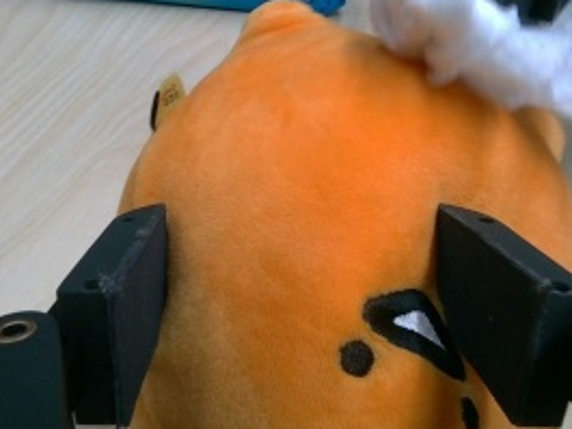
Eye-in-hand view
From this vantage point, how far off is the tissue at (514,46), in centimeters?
10.0cm
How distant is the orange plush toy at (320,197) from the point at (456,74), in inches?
1.5in
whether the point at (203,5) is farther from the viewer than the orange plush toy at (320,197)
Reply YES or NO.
YES
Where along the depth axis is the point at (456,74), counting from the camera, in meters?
0.096m
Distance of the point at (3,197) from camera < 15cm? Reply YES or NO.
NO
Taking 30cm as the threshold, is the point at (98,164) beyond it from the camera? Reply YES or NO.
NO
